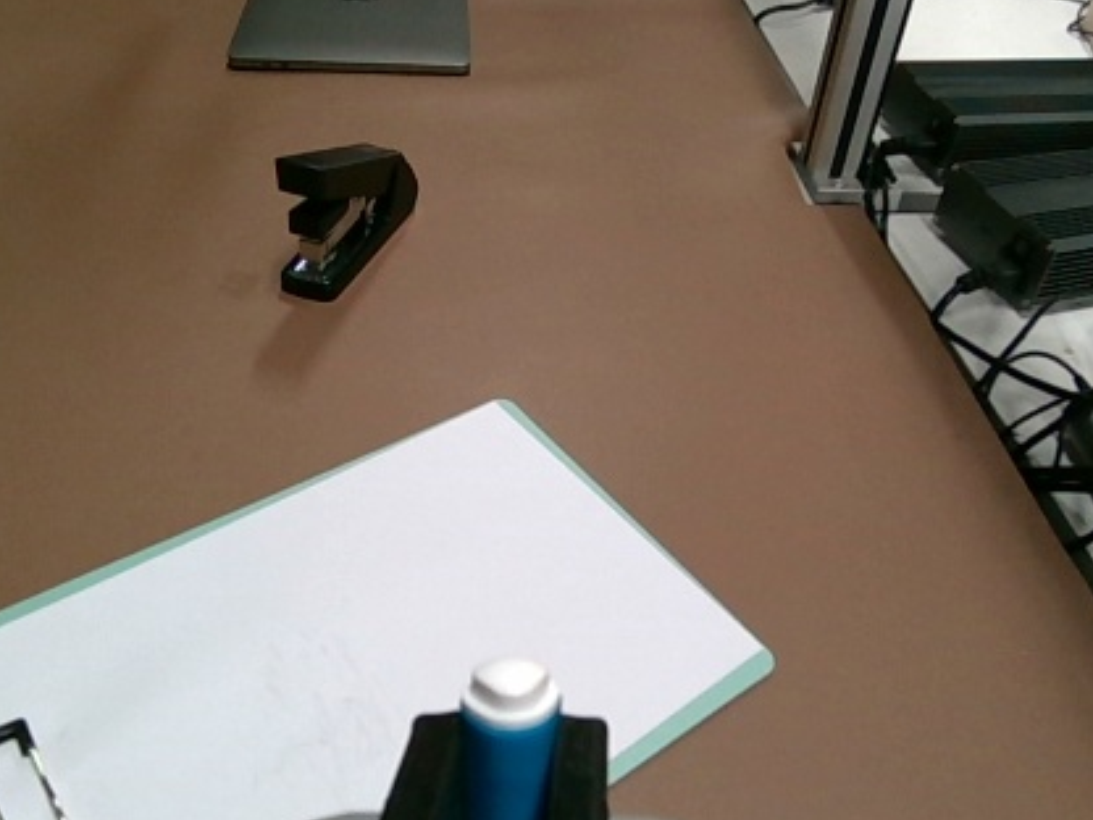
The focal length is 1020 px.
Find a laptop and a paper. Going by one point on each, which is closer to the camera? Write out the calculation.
Laptop: at (332, 9), depth ≈ 97.8 cm
Paper: at (222, 687), depth ≈ 43.2 cm
Compare the depths: 43.2 < 97.8
Closer to the camera: paper
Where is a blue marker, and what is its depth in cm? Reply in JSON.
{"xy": [508, 710], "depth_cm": 14.3}
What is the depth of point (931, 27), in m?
1.14
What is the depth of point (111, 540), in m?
0.49
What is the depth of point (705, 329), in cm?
65.7
